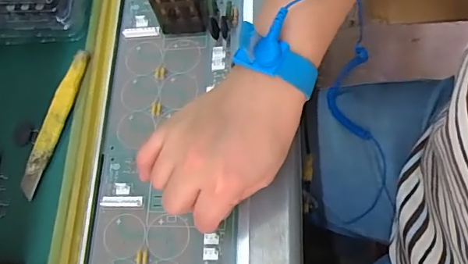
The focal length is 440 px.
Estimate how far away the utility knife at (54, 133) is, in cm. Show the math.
Opposite edges: (84, 50), (24, 196)
Real size parallel to the image plane ≈ 14.0 cm
Size in the image = √((84 - 24)² + (196 - 50)²) = 158 px
Depth = focal length · real size / size in the image = 440 · 14.0 / 158 = 39.0 cm
